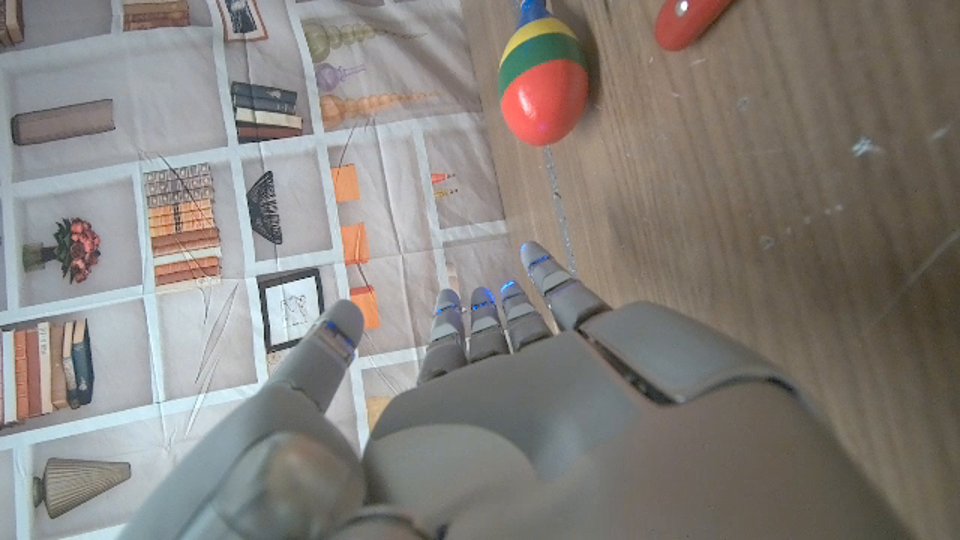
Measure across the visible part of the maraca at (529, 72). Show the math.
Physical size ≈ 5.1 cm
Endpoints: (498, 72), (585, 72)
Size in the image = 585 - 498 = 87 px
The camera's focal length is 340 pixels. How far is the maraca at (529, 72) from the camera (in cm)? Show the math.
Distance = focal length * physical size / size in the image = 340 * 5.1 / 87 = 19.9 cm
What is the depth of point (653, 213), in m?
0.176
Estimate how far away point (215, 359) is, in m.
0.510
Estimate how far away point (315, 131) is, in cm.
55.0
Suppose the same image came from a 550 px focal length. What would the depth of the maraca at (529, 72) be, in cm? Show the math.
Distance = focal length * physical size / size in the image = 550 * 5.1 / 87 = 32.2 cm
